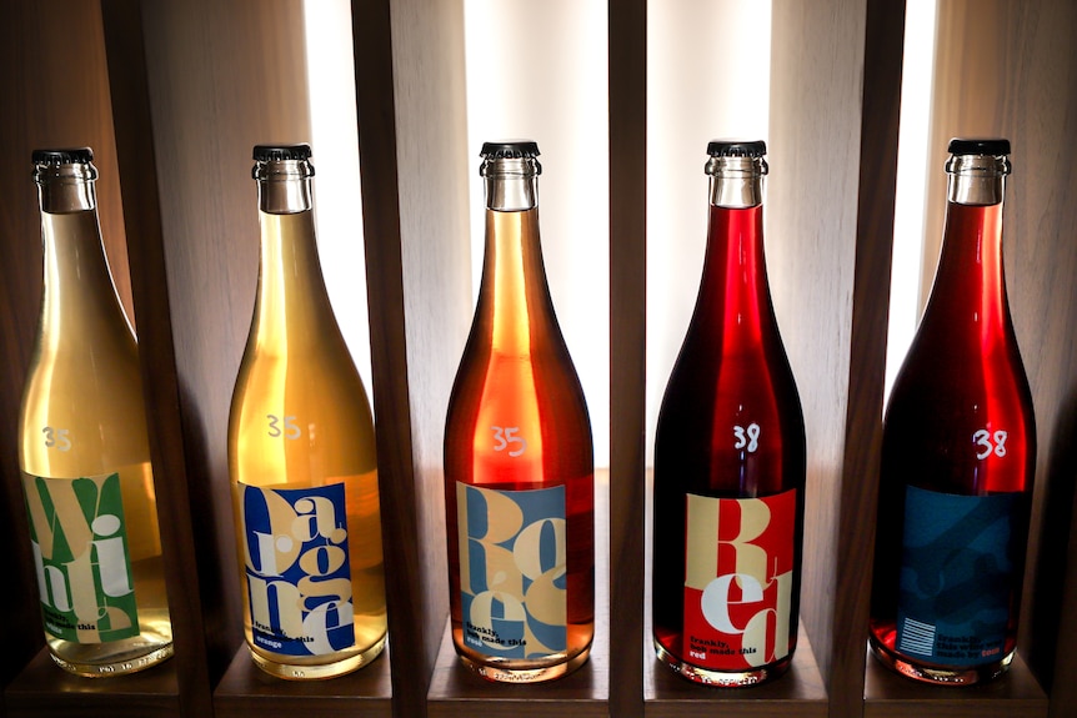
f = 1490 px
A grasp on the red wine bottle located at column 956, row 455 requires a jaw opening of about 84 millimeters.
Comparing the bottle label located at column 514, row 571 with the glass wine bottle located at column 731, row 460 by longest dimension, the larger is the glass wine bottle.
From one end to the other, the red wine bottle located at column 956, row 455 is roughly 301 millimeters.
